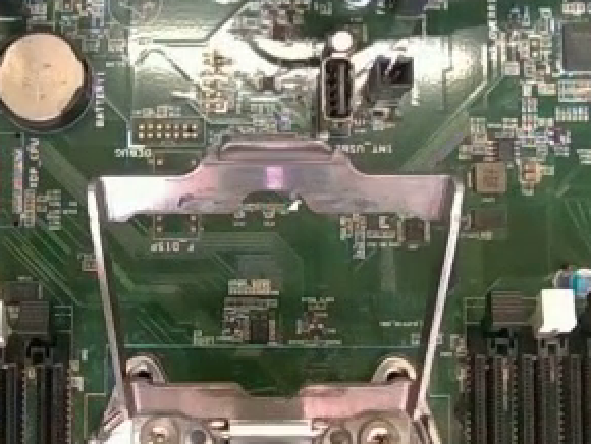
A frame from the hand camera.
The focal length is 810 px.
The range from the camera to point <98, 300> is 17.6 centimetres.
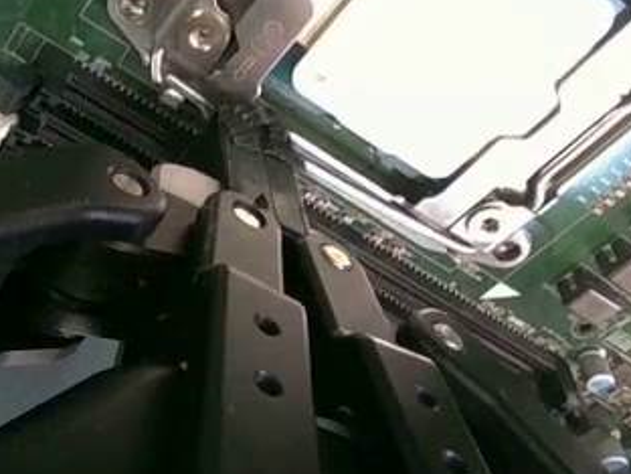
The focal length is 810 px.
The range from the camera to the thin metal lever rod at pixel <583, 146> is 15.9 centimetres.
